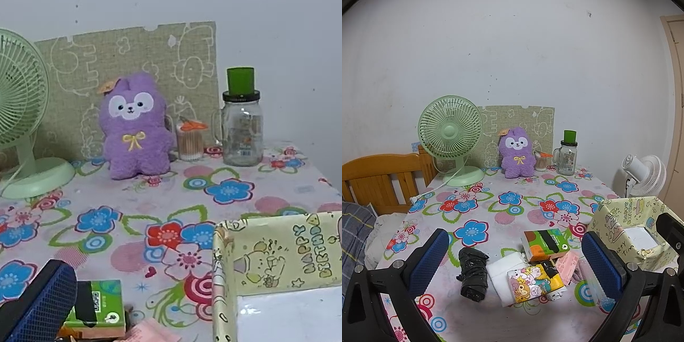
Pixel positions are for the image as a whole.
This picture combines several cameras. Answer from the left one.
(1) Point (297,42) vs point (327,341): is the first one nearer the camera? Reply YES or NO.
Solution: NO
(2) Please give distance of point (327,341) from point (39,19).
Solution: about 77.8 cm
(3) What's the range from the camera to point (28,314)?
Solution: about 7.5 cm
